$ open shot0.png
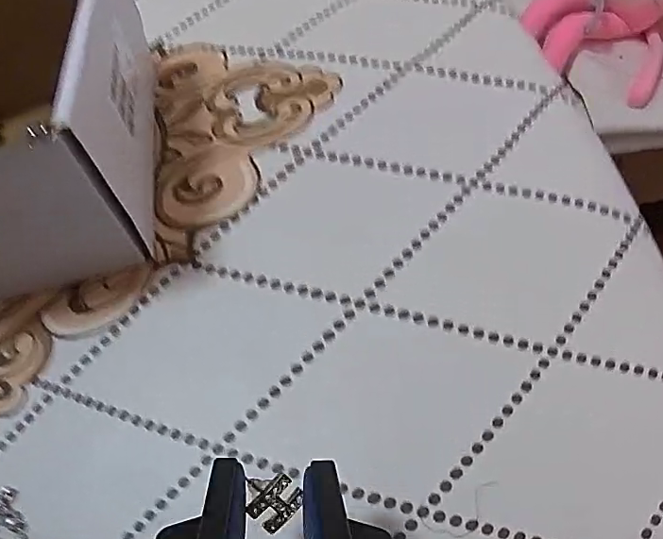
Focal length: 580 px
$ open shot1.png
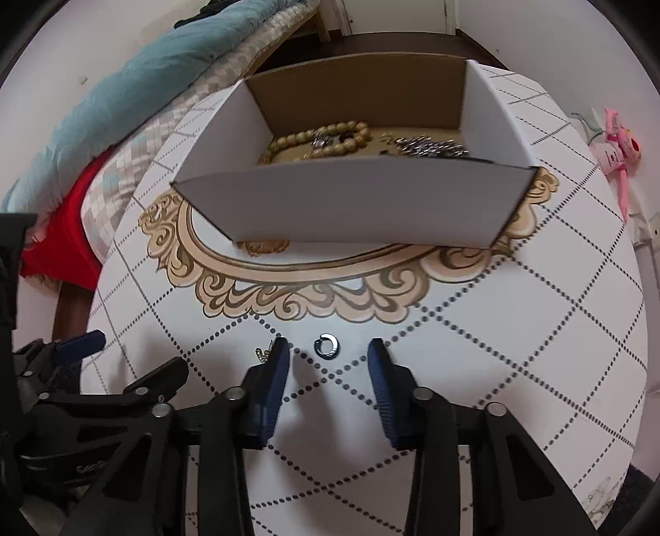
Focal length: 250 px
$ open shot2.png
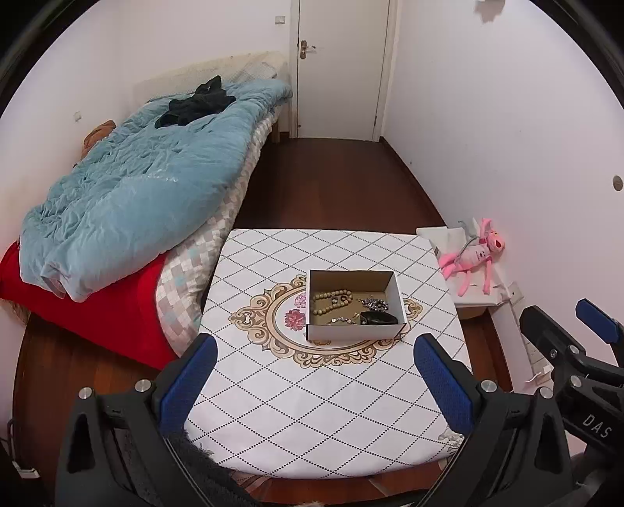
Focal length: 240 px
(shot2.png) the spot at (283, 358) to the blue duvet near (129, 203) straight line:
498 millimeters
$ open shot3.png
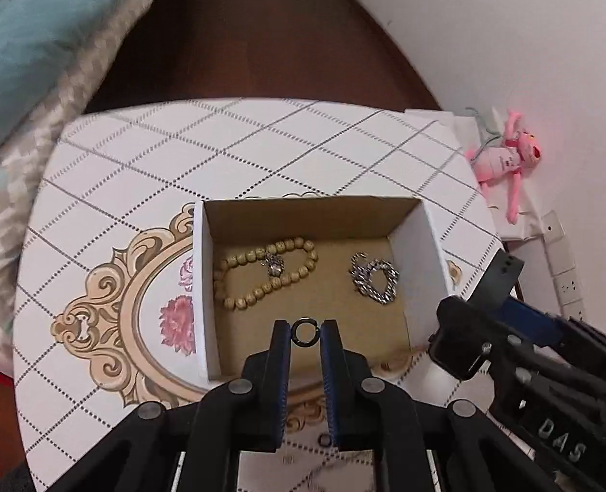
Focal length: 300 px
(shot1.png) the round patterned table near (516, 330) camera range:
112 millimeters
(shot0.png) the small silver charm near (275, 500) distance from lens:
156 millimeters
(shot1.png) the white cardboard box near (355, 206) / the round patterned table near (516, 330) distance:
113 millimeters
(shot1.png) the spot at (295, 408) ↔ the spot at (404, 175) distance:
128 millimeters
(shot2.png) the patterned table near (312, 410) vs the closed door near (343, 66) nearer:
the patterned table
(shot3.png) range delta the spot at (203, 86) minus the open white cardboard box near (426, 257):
713 millimeters
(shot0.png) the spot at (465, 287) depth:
185 millimeters
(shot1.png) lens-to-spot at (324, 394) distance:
127 millimeters
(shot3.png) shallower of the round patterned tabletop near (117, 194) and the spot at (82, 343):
the spot at (82, 343)
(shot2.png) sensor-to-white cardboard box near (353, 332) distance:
416 millimeters
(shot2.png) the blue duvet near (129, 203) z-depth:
429 millimeters
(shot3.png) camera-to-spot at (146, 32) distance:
1059 millimeters
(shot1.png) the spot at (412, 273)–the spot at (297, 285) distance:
68 millimeters
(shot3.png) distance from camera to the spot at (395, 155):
344 millimeters
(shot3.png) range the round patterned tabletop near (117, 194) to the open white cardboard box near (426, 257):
298 millimeters
